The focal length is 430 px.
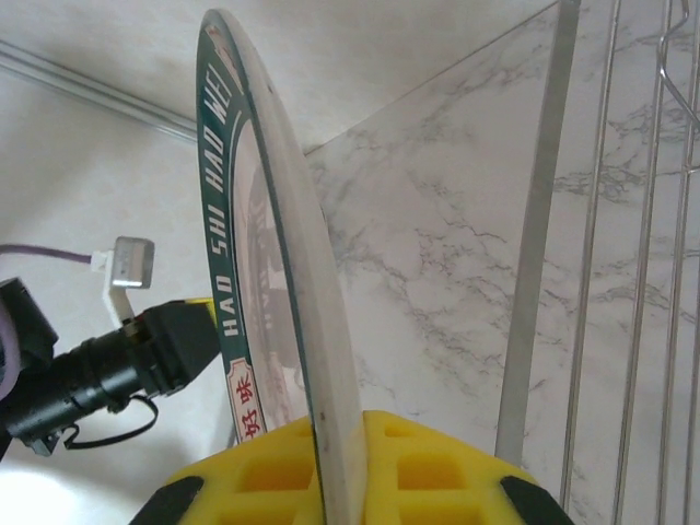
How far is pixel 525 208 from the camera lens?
12.91 inches

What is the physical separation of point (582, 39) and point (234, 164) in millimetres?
304

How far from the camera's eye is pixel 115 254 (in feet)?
1.141

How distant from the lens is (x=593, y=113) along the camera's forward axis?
29.8 cm

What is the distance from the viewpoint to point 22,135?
65.6 cm

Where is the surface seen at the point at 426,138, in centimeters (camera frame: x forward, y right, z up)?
(47.0, 8.3, 14.0)

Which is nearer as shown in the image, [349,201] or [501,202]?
[501,202]

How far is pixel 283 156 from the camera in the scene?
0.063m

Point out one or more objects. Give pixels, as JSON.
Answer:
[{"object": "plate", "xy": [287, 263]}]

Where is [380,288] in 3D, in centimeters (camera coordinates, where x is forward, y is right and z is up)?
(47.2, 3.3, -2.4)

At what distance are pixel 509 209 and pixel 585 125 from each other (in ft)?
0.257

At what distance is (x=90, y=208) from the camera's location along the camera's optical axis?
0.700m

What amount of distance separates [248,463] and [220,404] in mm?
796

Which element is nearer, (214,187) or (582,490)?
(214,187)

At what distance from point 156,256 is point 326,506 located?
77.2 cm

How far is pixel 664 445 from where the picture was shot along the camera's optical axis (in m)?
0.210

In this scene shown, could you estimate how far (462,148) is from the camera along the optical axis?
1.349 feet

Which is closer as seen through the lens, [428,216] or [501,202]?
[501,202]
